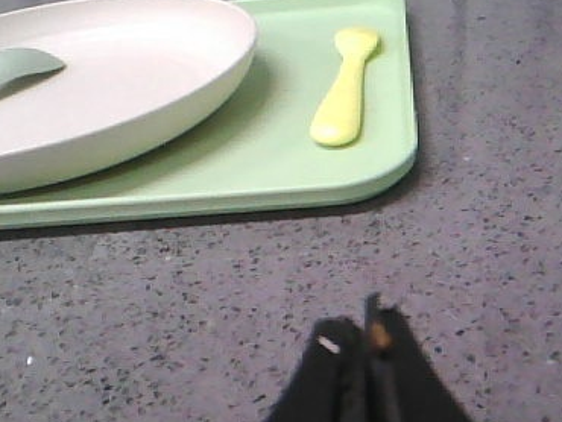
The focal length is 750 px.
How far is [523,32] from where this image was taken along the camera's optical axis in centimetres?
42.6

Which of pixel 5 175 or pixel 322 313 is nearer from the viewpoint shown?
pixel 322 313

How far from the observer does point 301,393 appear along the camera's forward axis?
90 mm

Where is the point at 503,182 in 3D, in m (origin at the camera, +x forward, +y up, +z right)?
(0.291, 0.011, 0.088)

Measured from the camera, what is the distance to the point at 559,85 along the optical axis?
359 mm

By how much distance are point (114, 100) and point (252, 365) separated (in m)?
0.234

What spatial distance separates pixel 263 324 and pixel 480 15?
30.3cm

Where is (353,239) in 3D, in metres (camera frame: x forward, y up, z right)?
(0.274, -0.010, 0.027)

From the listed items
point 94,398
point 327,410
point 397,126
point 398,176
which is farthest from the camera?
point 397,126

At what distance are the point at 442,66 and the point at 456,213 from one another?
15.0 cm

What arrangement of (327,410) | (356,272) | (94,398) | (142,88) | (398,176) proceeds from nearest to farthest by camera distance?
1. (327,410)
2. (94,398)
3. (356,272)
4. (398,176)
5. (142,88)

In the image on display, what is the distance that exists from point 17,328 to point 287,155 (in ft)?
0.434

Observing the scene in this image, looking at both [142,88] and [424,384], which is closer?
[424,384]

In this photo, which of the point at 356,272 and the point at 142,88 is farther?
the point at 142,88

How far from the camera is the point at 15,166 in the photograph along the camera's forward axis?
305 mm

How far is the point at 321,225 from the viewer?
286 mm

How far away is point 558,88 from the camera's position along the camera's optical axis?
0.355 m

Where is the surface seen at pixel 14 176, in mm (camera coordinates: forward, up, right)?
(310, 14, -105)

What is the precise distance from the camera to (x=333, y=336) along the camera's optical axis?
10.5cm

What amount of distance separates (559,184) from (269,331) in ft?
0.424

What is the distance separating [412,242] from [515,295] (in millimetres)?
45

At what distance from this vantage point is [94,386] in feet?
0.762

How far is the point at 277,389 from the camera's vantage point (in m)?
0.218
